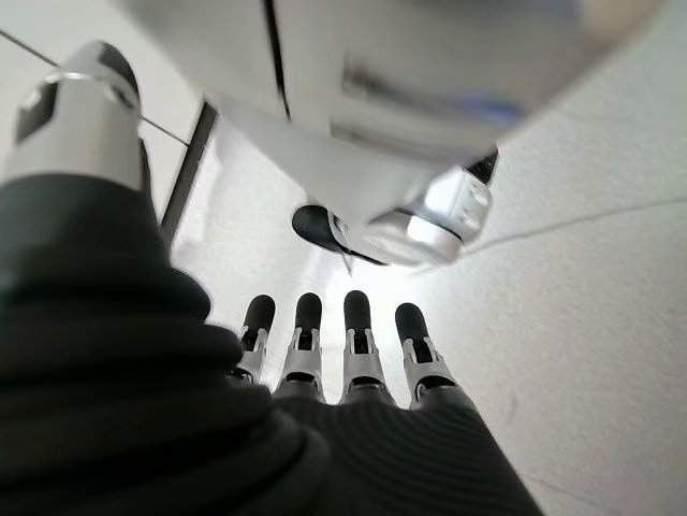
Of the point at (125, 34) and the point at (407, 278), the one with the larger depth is the point at (407, 278).
